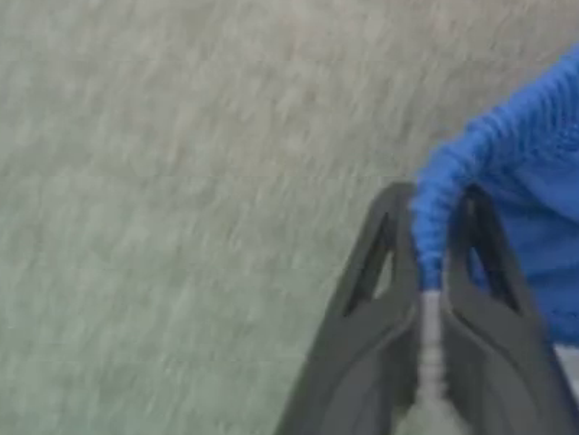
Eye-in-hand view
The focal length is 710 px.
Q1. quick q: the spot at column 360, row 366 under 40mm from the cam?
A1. no

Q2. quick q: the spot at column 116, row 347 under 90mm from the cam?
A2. no

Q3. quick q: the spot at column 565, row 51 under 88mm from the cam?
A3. no

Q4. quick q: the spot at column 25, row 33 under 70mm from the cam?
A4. no

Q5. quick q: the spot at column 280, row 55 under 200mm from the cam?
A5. yes

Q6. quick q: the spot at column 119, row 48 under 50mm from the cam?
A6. no

